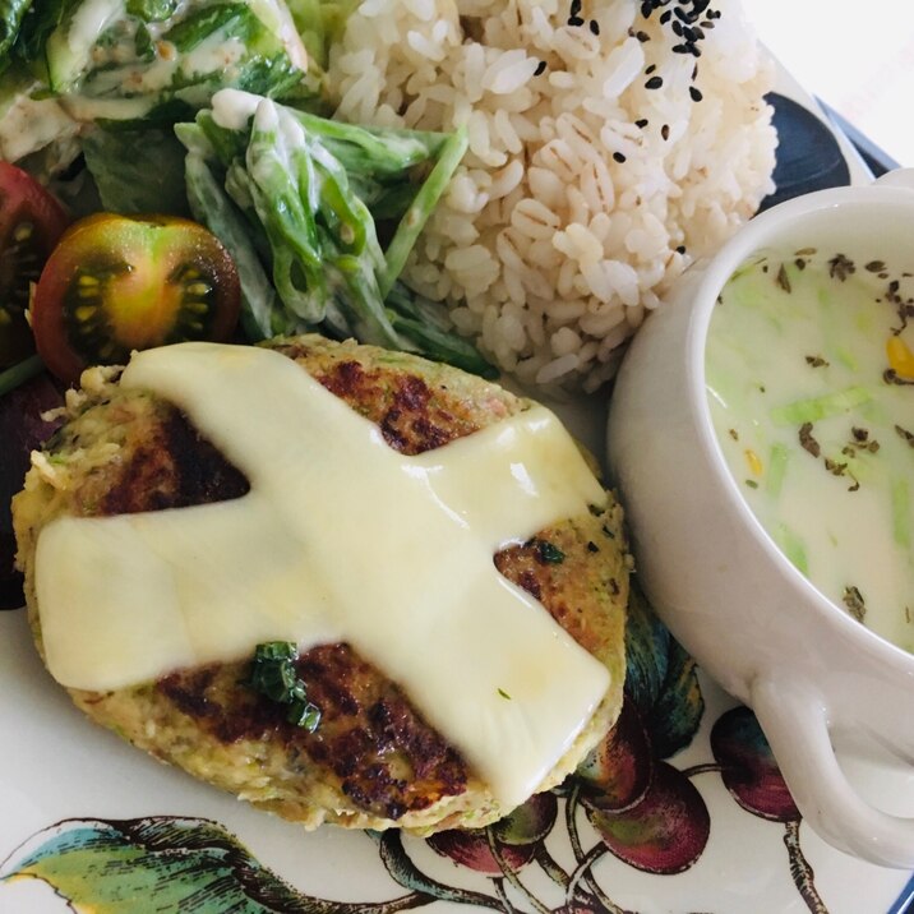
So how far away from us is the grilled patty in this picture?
0.22 meters
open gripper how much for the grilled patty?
0.07 meters
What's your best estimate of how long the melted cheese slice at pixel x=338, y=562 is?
0.08 meters
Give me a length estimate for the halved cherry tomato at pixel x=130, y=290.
0.03 meters
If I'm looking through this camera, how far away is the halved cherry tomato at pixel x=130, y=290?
0.25 meters
